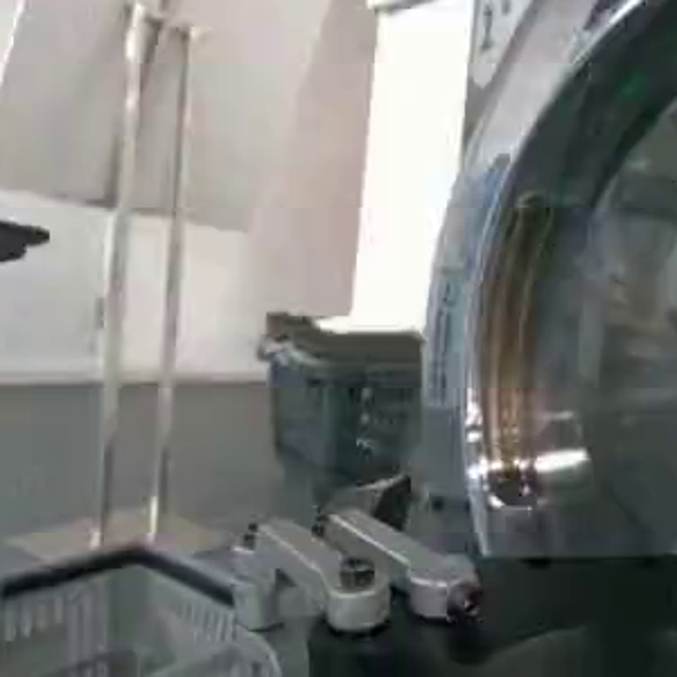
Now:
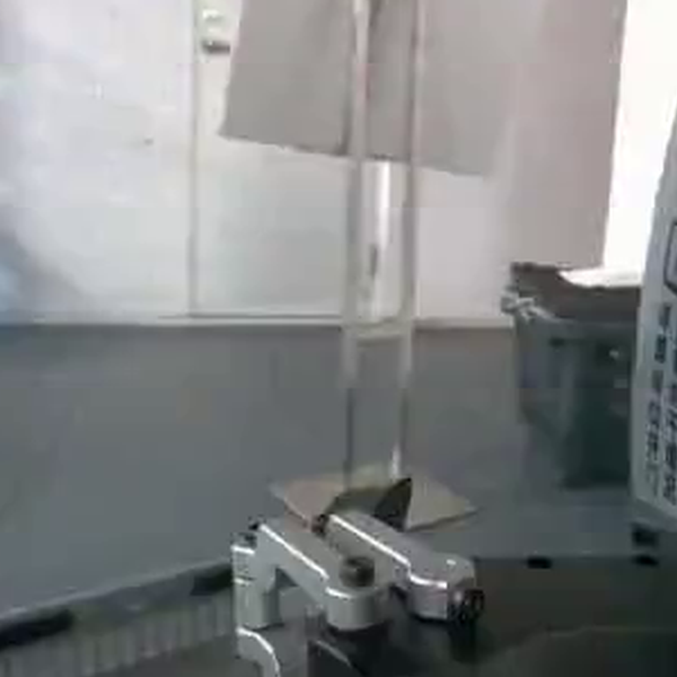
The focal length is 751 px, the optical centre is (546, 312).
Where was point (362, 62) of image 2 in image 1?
[132, 124]
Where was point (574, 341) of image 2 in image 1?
[330, 381]
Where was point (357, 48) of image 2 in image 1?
[127, 111]
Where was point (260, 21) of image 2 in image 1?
[26, 78]
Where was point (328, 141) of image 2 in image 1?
[91, 192]
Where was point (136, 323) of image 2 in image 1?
out of view
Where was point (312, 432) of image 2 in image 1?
[46, 486]
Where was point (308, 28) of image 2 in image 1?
[75, 88]
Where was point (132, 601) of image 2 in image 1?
out of view
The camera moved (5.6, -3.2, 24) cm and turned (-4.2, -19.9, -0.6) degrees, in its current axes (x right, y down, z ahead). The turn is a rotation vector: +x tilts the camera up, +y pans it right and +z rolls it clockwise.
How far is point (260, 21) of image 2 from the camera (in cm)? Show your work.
Match in image 1: (26, 78)
Lens distortion: too large to triangulate
Depth ≈ 117.1 cm
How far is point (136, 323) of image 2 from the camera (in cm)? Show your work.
Match in image 1: out of view, so can't triangulate
Depth ≈ 281.8 cm
